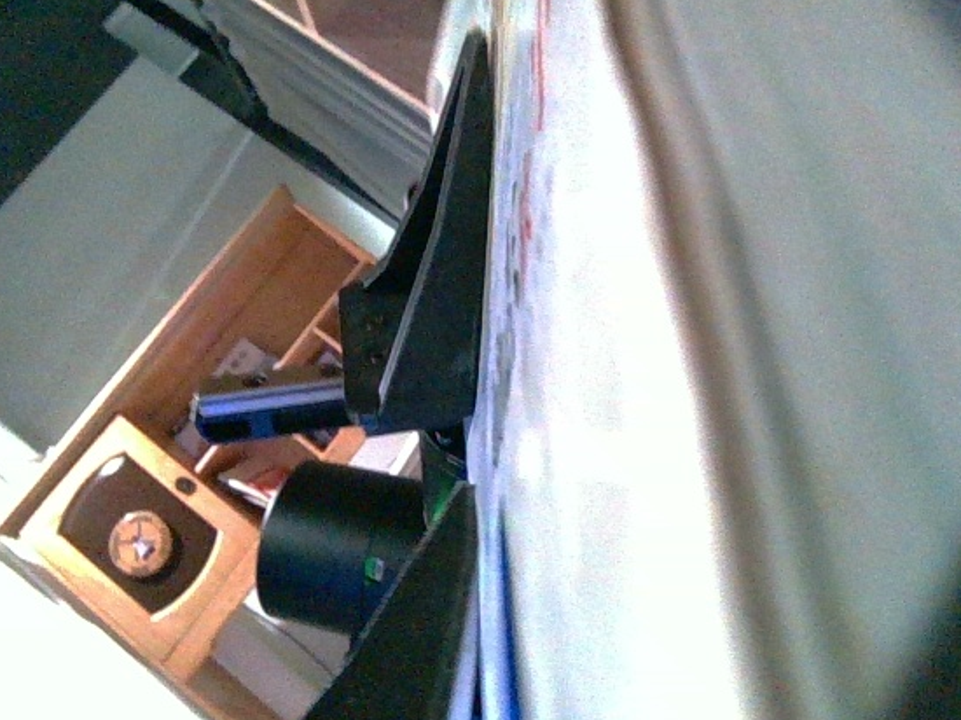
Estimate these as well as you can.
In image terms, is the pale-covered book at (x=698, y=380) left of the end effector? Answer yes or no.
No.
